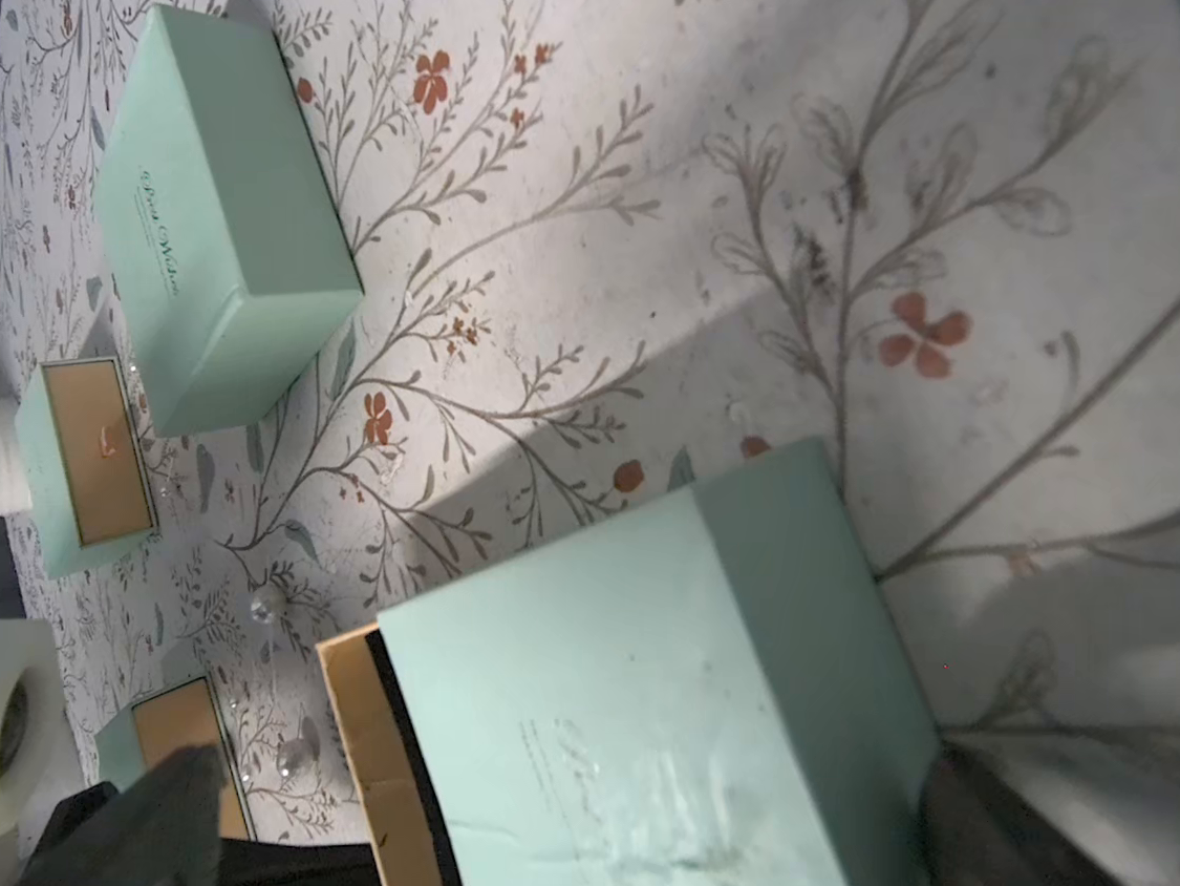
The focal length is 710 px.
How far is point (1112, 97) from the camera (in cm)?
8.7
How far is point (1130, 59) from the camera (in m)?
0.09
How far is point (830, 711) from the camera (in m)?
0.09
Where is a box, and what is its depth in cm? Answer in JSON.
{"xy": [671, 717], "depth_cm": 9.4}
